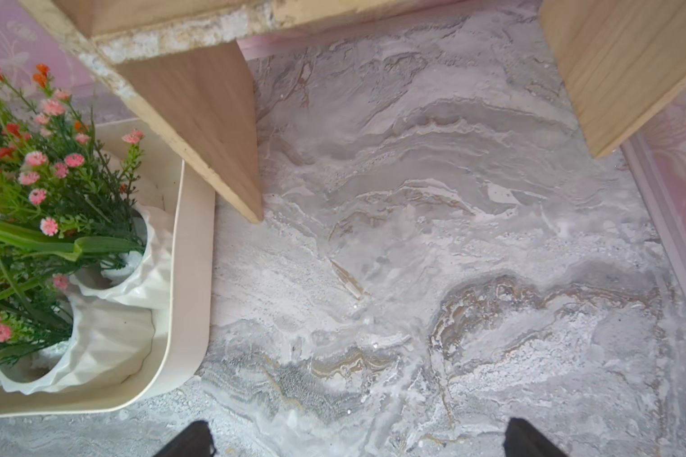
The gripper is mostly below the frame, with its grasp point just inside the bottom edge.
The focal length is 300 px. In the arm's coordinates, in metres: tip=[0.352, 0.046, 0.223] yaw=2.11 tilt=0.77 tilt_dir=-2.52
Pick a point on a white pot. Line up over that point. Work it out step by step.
White pot: at (108, 350)
Going straight down, the gripper lands at: (373, 389)
Error right in the picture ≈ -0.235 m
Error up in the picture ≈ 0.031 m
Picture right, in the arm's axes = (cos(yaw), sin(yaw)) = (cos(2.11), sin(2.11)) = (-0.513, 0.858)
Picture up, in the arm's axes = (-sin(yaw), cos(yaw)) = (-0.858, -0.513)
Move = error right × picture right + error up × picture up = -0.235 × (-0.513, 0.858) + 0.031 × (-0.858, -0.513) = (0.094, -0.218) m
Target = tip + move = (0.352, 0.046) + (0.094, -0.218) = (0.446, -0.172) m
Distance to move = √(0.094² + (-0.218)²) = 0.237 m
Lined up before the move (within 0.02 m)? 0.237 ≥ 0.02, so no
